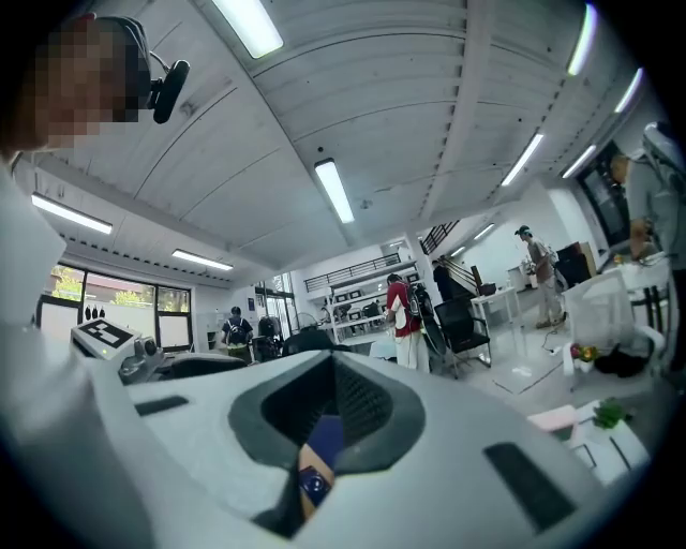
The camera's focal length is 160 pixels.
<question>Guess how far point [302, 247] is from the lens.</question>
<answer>3.54 m</answer>
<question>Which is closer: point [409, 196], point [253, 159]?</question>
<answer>Point [253, 159]</answer>
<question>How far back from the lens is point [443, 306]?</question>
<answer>2.12 m</answer>
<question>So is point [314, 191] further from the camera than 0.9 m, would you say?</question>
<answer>Yes</answer>
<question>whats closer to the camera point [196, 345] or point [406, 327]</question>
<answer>Point [406, 327]</answer>
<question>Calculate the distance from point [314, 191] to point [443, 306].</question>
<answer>2.47 m</answer>
